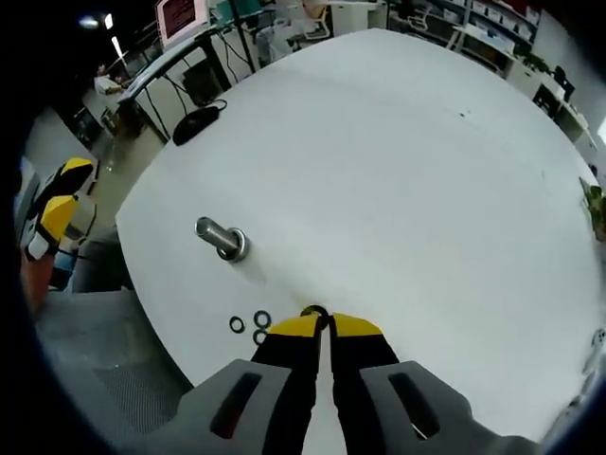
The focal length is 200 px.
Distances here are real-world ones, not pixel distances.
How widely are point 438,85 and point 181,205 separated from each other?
0.565 m

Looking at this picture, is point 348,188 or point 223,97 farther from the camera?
point 223,97

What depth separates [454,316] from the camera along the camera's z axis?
0.519 ft

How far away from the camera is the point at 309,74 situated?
35.0cm

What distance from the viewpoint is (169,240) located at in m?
0.228

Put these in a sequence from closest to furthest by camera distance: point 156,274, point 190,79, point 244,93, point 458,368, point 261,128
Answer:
point 458,368 < point 156,274 < point 261,128 < point 244,93 < point 190,79

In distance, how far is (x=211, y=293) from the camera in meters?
0.195

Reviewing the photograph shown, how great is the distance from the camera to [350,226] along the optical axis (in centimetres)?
20.8

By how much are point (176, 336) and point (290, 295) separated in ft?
0.558

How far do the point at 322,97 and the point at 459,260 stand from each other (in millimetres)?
332

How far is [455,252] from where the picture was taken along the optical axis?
0.600 feet

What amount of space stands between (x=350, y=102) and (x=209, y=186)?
263 mm

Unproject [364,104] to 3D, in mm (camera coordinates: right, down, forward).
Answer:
(74, -204, 285)

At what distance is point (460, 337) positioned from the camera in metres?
0.147

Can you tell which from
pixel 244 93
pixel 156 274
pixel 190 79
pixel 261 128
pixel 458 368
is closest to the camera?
pixel 458 368

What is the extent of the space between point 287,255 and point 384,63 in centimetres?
50.9

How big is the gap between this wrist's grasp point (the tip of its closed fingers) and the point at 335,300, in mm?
56

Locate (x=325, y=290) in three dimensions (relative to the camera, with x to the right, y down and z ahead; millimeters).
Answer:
(5, 62, 186)

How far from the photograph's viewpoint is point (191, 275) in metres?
0.205

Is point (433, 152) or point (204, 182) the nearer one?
point (433, 152)

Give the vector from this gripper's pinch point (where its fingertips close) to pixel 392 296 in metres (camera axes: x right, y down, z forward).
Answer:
(0.059, 0.012, 0.049)

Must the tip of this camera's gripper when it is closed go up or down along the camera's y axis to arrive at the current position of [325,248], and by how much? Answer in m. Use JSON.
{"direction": "up", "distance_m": 0.033}

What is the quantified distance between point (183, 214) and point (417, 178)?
12.68 inches

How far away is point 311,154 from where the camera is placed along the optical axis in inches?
9.85

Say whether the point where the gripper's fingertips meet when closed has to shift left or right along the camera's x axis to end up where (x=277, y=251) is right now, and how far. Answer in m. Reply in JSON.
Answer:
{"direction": "left", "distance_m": 0.055}

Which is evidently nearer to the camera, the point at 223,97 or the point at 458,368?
the point at 458,368

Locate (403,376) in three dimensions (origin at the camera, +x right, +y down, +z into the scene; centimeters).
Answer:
(2.6, 4.7, 4.5)
